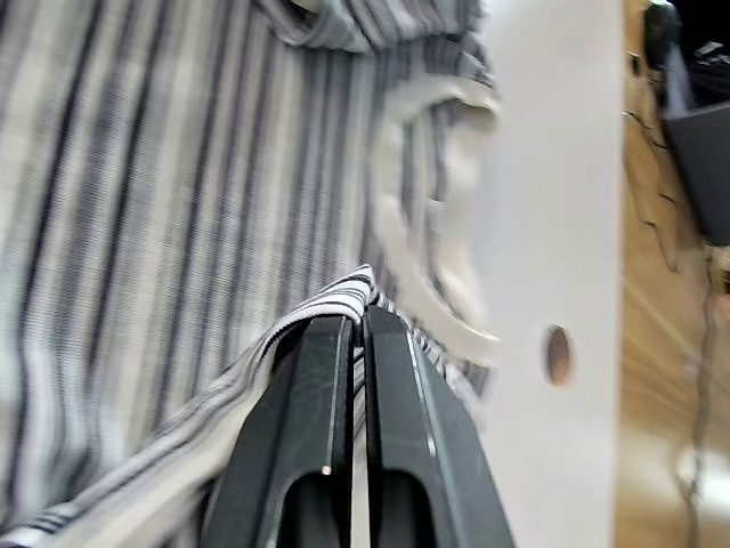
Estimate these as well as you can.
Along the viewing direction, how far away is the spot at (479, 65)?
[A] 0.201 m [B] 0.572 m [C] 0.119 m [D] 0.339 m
A
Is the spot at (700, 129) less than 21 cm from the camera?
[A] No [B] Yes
A
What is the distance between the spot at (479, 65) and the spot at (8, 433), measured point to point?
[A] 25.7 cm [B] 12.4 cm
A
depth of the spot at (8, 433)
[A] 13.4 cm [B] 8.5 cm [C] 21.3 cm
B
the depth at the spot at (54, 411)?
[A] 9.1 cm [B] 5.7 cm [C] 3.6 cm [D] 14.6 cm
A
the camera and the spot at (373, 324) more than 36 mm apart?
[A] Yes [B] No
A
